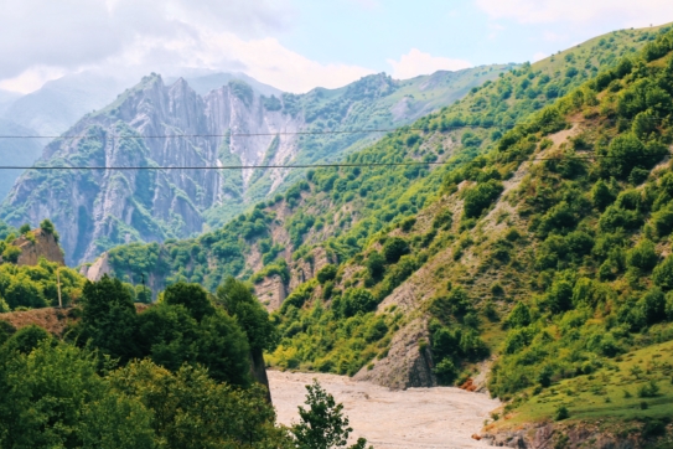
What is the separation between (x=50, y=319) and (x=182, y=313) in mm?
11924

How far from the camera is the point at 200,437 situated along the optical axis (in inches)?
1575

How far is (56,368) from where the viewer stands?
47.5m

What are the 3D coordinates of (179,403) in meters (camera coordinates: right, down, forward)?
(-7.95, 9.04, 42.88)

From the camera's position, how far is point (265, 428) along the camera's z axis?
1747 inches

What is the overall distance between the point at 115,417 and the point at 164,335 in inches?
1581

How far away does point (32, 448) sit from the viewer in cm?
3220

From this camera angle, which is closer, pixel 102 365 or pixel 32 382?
pixel 32 382

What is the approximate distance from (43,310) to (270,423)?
38.6 metres

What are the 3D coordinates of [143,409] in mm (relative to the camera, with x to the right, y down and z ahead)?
(-8710, 8348, 38189)

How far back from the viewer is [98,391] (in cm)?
4566

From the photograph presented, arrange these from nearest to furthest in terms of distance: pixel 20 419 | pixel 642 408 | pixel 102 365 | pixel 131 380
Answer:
pixel 20 419, pixel 131 380, pixel 102 365, pixel 642 408

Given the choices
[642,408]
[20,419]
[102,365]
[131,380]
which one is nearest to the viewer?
[20,419]

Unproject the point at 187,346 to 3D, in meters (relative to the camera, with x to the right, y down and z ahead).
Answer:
(-12.91, 10.59, 73.76)

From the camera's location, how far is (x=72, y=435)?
143ft

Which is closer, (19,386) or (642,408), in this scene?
(19,386)

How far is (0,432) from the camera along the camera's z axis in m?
29.4

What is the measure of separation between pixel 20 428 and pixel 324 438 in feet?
43.8

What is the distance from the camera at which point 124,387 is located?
4634cm

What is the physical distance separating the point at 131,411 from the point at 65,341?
3338cm

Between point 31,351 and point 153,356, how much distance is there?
14701 millimetres

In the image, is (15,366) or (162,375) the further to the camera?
(162,375)

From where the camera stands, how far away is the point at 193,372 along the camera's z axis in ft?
151
